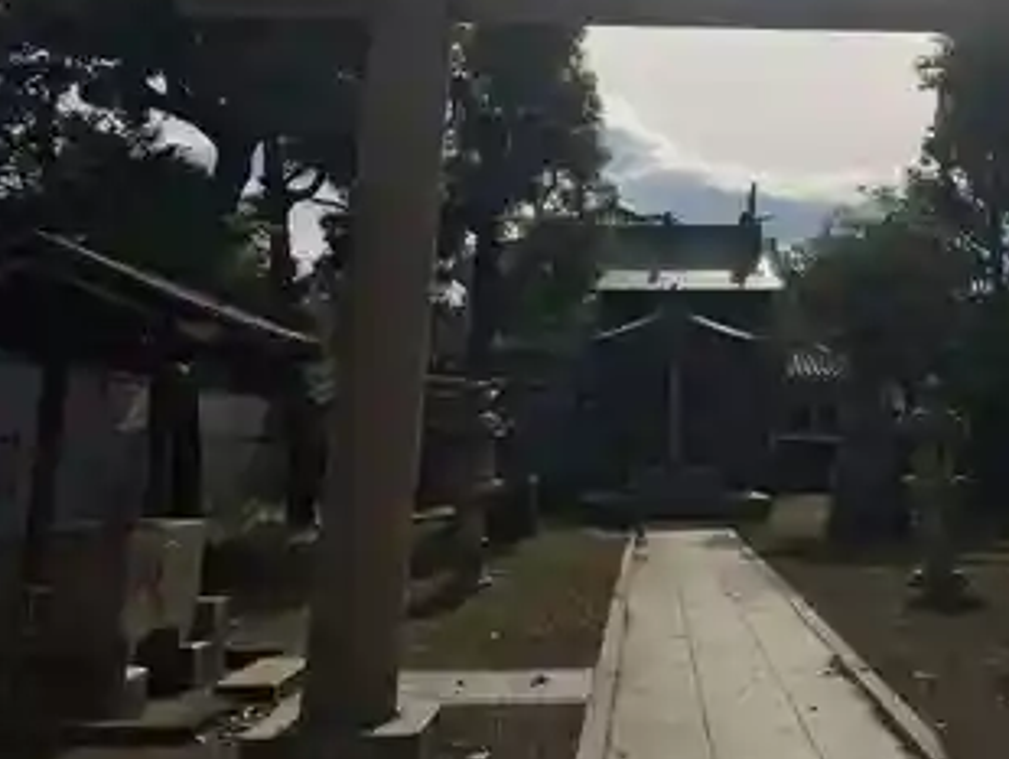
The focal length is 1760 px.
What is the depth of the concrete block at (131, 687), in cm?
1040.6
